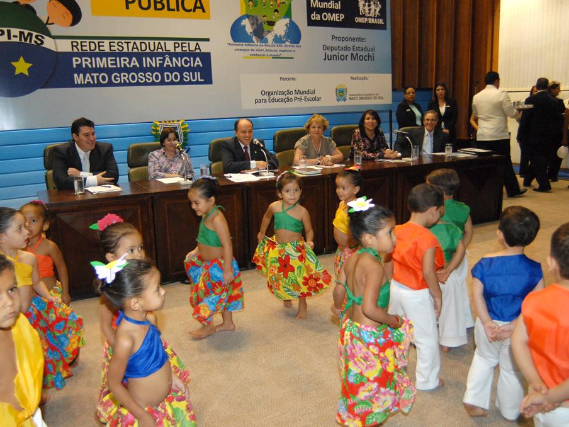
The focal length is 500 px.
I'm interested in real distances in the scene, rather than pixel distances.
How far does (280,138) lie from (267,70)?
4.23 feet

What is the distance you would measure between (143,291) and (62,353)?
4.47 ft

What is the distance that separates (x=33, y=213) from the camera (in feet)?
8.92

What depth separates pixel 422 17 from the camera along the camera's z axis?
7.84m

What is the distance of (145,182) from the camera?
4484 millimetres

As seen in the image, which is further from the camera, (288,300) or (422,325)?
(288,300)

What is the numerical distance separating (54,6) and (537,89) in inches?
249

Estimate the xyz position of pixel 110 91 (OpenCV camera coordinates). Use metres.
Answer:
(-2.00, -1.40, 5.74)

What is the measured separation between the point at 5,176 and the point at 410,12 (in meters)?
6.08

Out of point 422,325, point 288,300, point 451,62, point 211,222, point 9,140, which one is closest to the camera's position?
point 422,325

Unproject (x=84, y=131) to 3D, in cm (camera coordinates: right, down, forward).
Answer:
(-173, -70, 430)

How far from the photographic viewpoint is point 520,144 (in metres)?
7.84

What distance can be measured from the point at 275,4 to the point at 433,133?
2.63 meters

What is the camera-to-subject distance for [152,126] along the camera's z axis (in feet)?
20.2

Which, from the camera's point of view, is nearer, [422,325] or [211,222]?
[422,325]

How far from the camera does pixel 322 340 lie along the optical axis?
3118 millimetres

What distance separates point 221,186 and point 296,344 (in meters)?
1.65

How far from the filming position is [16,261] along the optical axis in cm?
222

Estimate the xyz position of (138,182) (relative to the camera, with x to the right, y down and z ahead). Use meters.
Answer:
(-1.34, -0.28, 4.56)

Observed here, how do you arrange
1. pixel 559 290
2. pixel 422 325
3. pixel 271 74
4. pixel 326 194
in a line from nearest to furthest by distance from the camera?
1. pixel 559 290
2. pixel 422 325
3. pixel 326 194
4. pixel 271 74

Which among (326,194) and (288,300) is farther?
(326,194)

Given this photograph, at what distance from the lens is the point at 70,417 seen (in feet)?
7.94

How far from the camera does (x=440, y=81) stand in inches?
307
